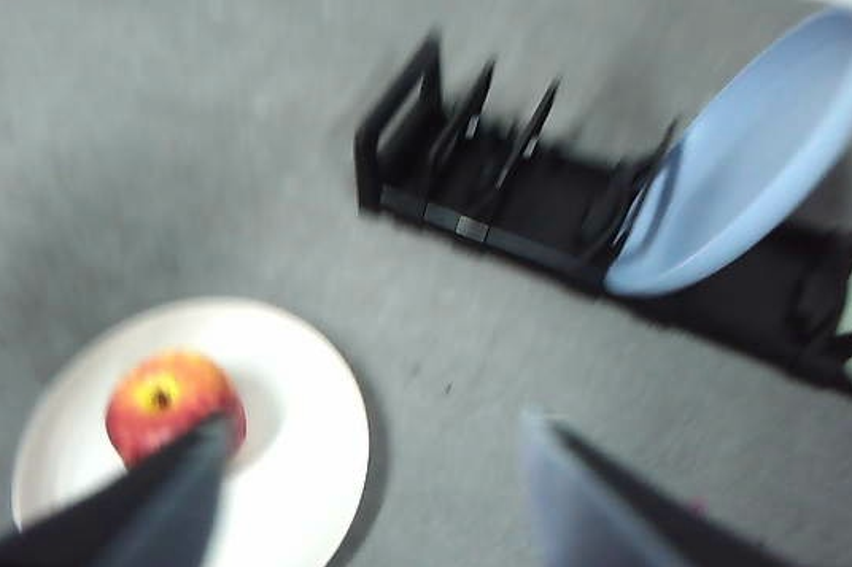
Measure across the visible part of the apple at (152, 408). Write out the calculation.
Real size ≈ 7.0 cm
Edges: (105, 416), (237, 394)
Size in the image = sqrt((237 - 105)^2 + (416 - 394)^2) = 134 px
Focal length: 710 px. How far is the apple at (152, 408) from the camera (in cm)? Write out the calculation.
Depth = focal length * real size / size in the image = 710 * 7.0 / 134 = 37.1 cm
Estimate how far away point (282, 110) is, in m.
0.61
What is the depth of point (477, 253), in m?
0.52
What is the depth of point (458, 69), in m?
0.63
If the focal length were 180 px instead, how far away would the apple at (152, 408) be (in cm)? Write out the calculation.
Depth = focal length * real size / size in the image = 180 * 7.0 / 134 = 9.4 cm
